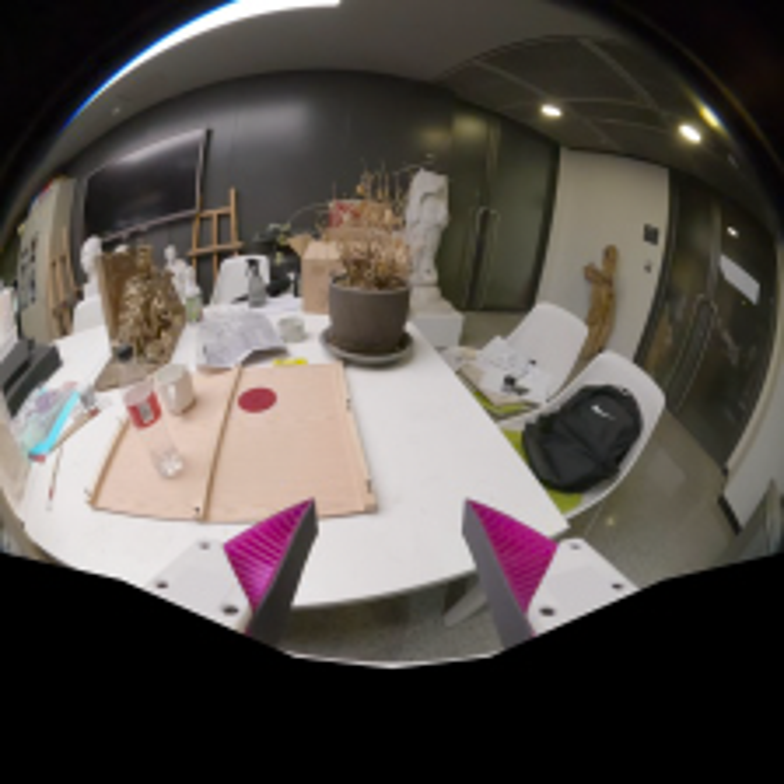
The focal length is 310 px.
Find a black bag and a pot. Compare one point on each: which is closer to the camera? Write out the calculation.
Black bag: pixel (582, 446), depth ≈ 84.6 cm
Pot: pixel (362, 323), depth ≈ 75.8 cm
Comparison: 75.8 < 84.6
Answer: pot
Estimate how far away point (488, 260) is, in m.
3.253
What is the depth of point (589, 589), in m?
0.062
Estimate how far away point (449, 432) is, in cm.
61.9
